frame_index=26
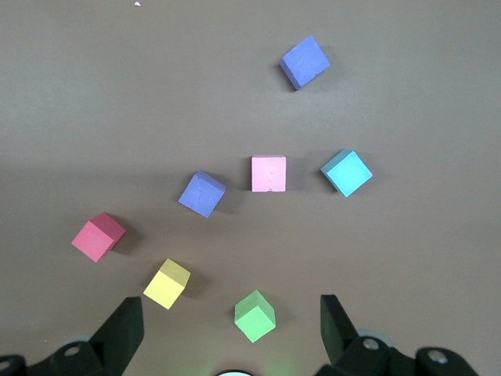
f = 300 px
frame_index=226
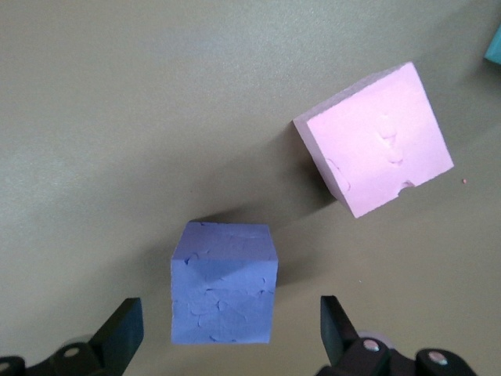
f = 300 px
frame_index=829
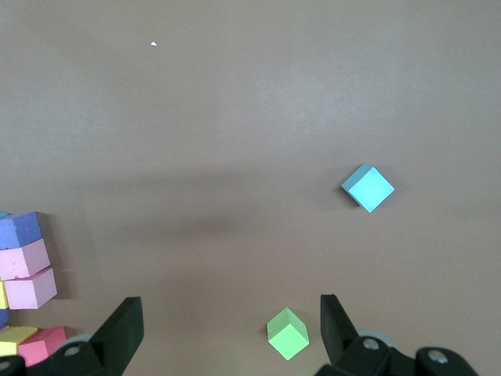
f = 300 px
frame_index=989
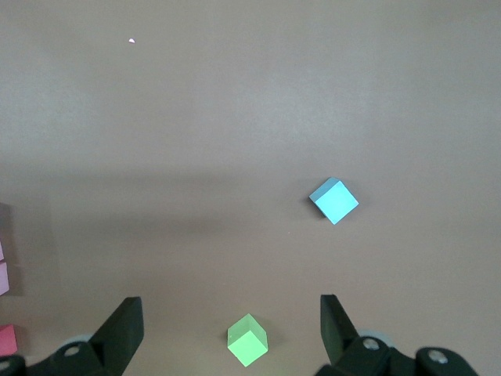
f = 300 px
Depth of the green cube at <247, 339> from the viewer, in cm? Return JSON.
{"answer_cm": 60.0}
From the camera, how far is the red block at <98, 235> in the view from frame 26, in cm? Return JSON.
{"answer_cm": 55.6}
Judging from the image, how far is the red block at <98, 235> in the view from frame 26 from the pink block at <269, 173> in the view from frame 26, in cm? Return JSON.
{"answer_cm": 33.4}
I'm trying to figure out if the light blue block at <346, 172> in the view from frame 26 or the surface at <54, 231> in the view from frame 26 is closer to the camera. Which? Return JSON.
{"answer": "light blue block at <346, 172> in the view from frame 26"}
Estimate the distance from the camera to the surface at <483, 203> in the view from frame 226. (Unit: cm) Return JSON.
{"answer_cm": 22.8}
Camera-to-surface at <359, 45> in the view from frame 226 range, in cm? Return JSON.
{"answer_cm": 19.8}
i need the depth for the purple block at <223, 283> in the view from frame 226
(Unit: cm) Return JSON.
{"answer_cm": 17.5}
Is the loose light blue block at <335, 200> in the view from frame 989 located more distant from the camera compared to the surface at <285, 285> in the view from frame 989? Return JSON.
{"answer": false}
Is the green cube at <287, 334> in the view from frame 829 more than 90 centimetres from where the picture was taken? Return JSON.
{"answer": false}
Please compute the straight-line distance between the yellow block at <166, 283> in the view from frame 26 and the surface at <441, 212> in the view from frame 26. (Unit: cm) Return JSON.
{"answer_cm": 55.9}
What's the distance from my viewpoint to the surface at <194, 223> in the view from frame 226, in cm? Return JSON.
{"answer_cm": 22.4}
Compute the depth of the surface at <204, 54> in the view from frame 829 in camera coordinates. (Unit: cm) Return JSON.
{"answer_cm": 56.5}
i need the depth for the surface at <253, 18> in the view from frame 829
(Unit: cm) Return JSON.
{"answer_cm": 55.0}
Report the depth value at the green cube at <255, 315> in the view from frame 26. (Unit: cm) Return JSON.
{"answer_cm": 58.9}
